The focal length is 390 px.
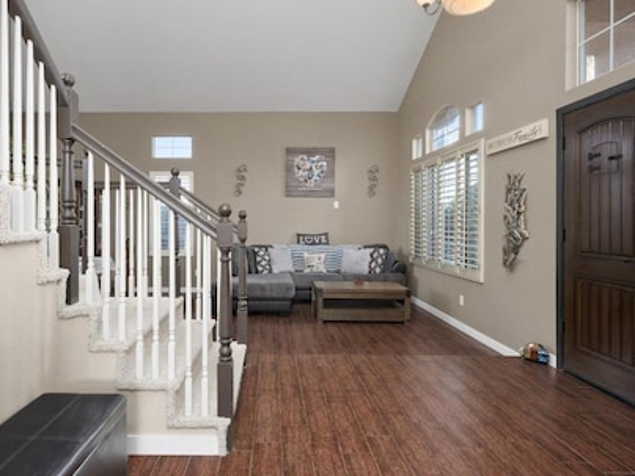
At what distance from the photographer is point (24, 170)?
1666mm

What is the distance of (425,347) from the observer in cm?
408

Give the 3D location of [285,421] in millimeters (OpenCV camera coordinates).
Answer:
(-212, 1088, 2330)

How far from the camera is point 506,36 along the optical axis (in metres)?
3.87

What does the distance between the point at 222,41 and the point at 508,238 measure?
4.53 m

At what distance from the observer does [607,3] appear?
302 centimetres

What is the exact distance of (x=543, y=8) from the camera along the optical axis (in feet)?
11.2

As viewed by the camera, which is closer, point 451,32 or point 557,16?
point 557,16

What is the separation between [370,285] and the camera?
203 inches

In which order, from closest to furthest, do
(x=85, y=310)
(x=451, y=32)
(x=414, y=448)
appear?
(x=85, y=310) < (x=414, y=448) < (x=451, y=32)

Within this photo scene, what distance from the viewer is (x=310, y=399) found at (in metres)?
2.64

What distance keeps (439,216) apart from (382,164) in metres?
2.15

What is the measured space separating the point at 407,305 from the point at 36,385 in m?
4.10

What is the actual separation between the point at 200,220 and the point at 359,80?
5252 millimetres

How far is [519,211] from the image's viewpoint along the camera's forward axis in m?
3.75

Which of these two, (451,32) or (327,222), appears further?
(327,222)

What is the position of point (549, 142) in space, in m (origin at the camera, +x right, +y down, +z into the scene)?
(1.85, -0.79, 3.40)

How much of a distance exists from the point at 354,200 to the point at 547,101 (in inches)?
156

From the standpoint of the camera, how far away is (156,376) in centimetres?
183

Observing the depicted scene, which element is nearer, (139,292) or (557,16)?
(139,292)

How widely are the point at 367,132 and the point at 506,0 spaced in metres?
3.40

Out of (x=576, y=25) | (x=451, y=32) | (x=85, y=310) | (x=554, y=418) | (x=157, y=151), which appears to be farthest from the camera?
(x=157, y=151)

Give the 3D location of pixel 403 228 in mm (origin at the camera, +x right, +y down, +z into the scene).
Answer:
(1398, -175, 6854)
